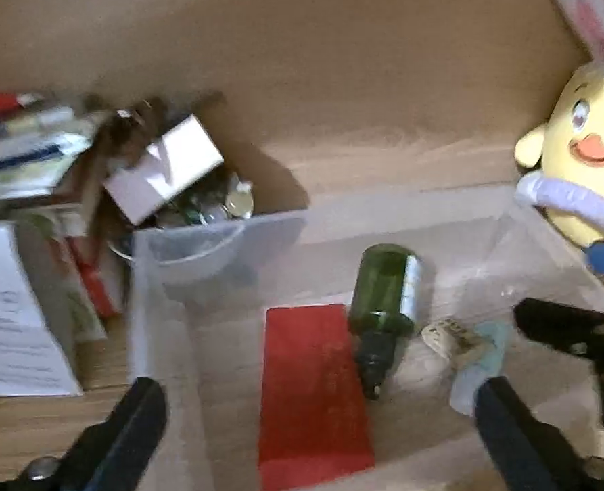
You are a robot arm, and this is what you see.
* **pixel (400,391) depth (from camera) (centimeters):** 23.7
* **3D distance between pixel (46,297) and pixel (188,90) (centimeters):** 17.8
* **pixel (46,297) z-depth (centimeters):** 19.5
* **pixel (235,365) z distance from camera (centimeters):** 25.1
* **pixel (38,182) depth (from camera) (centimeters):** 17.3
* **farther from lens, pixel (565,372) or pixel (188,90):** pixel (188,90)
